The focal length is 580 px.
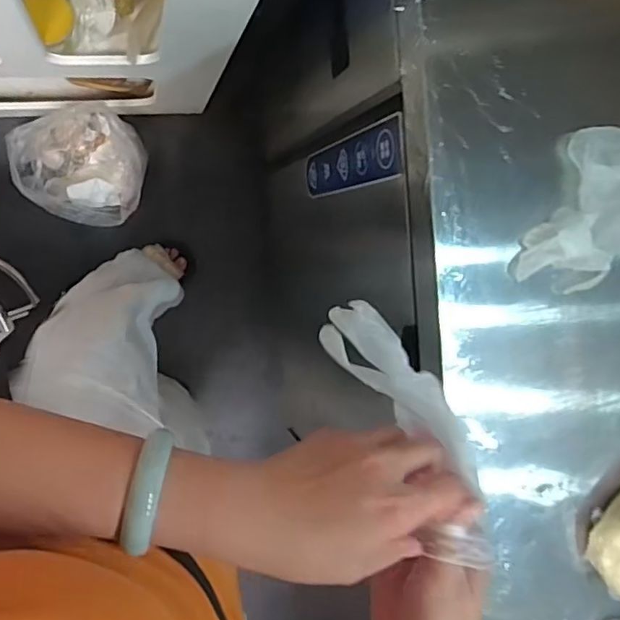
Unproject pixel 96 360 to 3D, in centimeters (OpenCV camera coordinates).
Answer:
(-19.1, 4.4, 50.1)

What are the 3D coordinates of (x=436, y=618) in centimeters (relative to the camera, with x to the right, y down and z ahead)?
(7.1, 17.9, 37.2)

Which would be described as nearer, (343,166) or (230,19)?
(230,19)

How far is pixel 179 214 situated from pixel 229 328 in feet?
0.987

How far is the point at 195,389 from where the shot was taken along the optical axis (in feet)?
4.762

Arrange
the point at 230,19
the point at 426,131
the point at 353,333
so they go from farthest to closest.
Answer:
the point at 230,19, the point at 426,131, the point at 353,333

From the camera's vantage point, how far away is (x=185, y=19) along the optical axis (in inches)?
27.24

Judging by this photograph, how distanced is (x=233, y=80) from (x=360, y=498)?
107.4 centimetres

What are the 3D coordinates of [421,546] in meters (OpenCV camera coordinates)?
(0.064, 0.140, 0.374)

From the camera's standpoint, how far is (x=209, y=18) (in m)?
0.703

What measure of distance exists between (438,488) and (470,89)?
41.3 centimetres

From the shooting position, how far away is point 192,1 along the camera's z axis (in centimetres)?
64.7

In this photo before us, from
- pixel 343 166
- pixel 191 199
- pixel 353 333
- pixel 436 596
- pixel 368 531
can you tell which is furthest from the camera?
pixel 191 199

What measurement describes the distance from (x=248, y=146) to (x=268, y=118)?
0.271 ft

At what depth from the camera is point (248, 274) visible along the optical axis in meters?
1.351

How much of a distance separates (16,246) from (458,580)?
52.01 inches

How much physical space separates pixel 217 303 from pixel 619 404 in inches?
35.55

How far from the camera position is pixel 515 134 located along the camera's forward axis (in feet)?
1.991

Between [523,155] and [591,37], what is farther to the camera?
[591,37]

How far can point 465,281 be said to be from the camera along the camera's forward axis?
0.603 m

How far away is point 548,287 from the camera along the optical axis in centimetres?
64.6

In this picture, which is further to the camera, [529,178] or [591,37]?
[591,37]

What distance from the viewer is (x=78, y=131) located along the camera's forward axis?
45.76 inches
